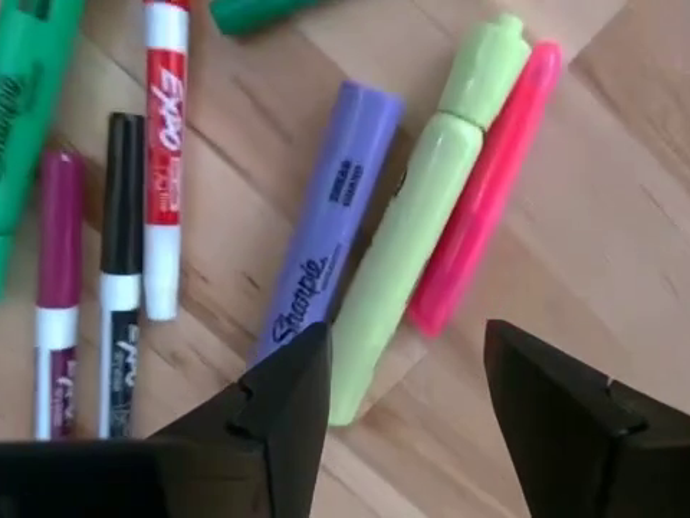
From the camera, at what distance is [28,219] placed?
150mm

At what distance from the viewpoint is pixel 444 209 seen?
126 millimetres

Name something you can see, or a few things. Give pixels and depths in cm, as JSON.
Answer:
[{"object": "maroon marker", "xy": [56, 288], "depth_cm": 14.3}, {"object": "purple Sharpie highlighter", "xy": [329, 216], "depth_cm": 12.6}, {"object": "black marker", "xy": [118, 266], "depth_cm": 14.0}, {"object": "red Expo marker", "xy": [163, 151], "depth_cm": 13.4}, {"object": "pink highlighter", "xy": [485, 187], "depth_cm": 12.8}, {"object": "light green highlighter", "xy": [421, 216], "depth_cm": 12.5}]

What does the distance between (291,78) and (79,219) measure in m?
0.076

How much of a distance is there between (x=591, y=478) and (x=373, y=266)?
3.04 inches

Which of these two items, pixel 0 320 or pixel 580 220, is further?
pixel 0 320

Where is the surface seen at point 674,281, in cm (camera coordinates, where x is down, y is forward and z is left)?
(0.7, 13.6, -10.1)

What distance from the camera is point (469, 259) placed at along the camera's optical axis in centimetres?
13.2

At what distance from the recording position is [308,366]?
0.082m

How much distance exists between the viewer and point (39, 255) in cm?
14.4

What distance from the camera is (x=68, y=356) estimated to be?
0.150m

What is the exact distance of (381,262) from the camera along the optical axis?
129 mm

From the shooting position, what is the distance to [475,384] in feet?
0.484

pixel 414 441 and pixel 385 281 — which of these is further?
pixel 414 441

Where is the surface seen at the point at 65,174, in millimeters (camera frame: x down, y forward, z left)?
(-24, 138, 80)

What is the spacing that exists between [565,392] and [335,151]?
3.14 inches

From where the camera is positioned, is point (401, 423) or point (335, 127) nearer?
point (335, 127)
